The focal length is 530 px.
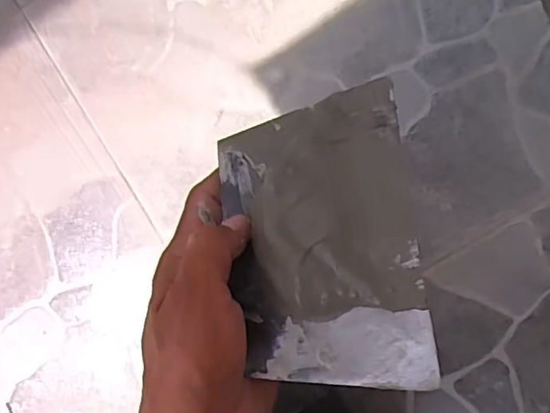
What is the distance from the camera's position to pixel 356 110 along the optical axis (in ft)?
0.853

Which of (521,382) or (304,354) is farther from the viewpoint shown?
(521,382)

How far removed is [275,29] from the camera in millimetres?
467

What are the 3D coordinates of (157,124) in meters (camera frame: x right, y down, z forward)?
(-0.109, -0.076, 0.489)

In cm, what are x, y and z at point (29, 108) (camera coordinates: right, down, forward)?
(-23.4, -9.3, 50.3)

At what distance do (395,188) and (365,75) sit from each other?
23.6 centimetres

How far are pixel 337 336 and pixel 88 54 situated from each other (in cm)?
38.4

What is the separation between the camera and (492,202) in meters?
0.452

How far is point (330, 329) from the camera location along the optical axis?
241 mm

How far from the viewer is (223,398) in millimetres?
231

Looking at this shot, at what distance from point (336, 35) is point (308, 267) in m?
0.285

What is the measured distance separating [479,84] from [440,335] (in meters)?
0.216

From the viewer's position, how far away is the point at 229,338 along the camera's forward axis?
232mm

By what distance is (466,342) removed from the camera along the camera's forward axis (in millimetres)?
459

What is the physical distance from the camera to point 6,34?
50.6cm

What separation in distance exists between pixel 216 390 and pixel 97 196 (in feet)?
1.058

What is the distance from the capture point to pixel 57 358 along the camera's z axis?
0.510 m

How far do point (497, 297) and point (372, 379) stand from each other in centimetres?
27.0

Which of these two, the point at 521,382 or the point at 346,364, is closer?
the point at 346,364

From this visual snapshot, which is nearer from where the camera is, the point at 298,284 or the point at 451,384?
the point at 298,284

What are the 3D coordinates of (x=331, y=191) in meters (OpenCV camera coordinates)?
(0.026, -0.007, 0.249)
